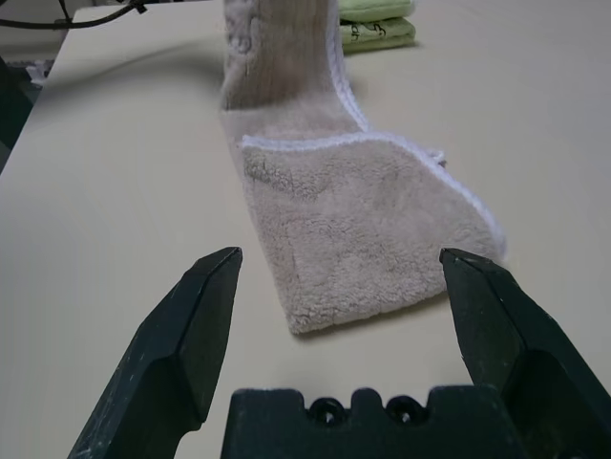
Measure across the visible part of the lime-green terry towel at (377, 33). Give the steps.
Real size ~ 3.2 cm
Edge pixels: (376, 21), (380, 48)
Size in pixels = sqrt((380 - 376)**2 + (48 - 21)**2) = 27 px
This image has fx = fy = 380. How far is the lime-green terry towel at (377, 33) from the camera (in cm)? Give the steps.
Distance from the camera = focal length * real size / size in pixels = 380 * 3.2 / 27 = 45.0 cm
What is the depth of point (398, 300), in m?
0.198
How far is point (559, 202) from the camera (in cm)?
27.7
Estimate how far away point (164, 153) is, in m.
0.299
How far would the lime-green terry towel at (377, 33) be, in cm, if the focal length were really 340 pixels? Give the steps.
Distance from the camera = focal length * real size / size in pixels = 340 * 3.2 / 27 = 40.3 cm
